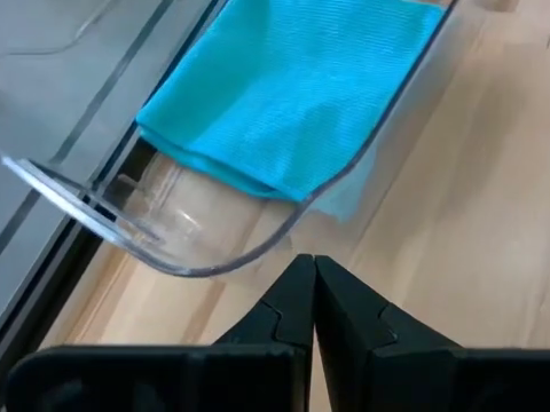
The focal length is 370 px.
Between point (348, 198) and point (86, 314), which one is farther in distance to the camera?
point (86, 314)

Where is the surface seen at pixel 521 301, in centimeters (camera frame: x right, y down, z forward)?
(10.7, 4.2, 15.6)

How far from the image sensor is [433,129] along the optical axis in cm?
20.1

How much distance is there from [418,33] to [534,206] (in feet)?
0.352

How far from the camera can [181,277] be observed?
0.696 feet

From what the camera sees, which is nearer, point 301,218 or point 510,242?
point 510,242

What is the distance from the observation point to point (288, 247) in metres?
0.200

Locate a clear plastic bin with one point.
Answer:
(44,182)

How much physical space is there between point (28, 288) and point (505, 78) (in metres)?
0.303

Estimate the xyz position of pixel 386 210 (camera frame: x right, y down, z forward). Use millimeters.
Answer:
(58, 2, 191)

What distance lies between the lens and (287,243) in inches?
7.92

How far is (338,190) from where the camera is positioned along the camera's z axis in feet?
0.668

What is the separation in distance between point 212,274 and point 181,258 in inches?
0.92

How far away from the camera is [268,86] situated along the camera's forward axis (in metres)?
0.224

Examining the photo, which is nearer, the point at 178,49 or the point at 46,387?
the point at 46,387

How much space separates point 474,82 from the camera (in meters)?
0.204

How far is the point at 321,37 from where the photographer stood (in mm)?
220

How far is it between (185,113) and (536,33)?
0.682 feet
